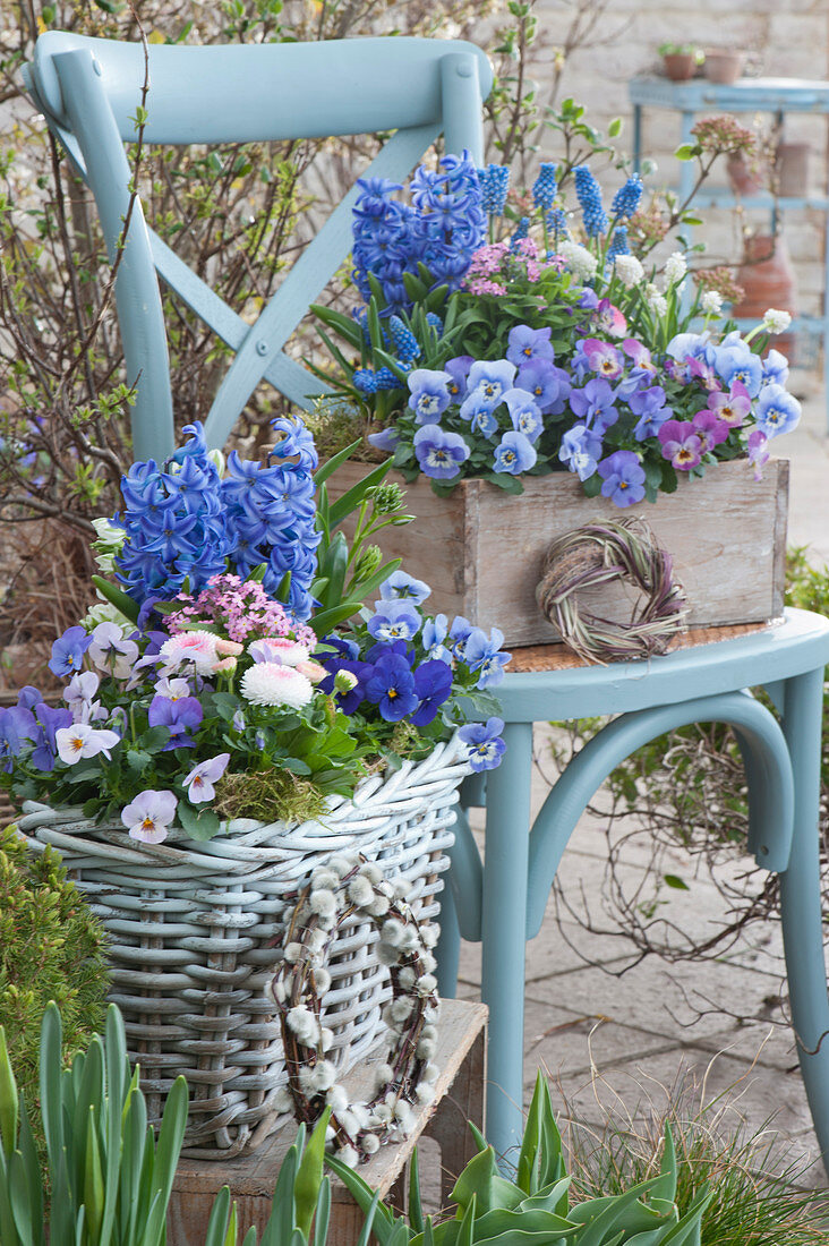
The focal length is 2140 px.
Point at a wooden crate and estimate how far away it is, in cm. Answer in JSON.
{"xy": [521, 530], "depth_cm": 183.8}
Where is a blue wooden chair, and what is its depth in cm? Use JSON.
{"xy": [240, 113], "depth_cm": 212.9}
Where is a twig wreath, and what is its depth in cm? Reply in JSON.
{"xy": [398, 1016], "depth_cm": 154.4}
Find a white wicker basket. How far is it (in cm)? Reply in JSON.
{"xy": [238, 936], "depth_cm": 147.5}
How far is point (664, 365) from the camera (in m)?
1.91
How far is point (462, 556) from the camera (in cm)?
181.4
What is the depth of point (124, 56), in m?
2.01
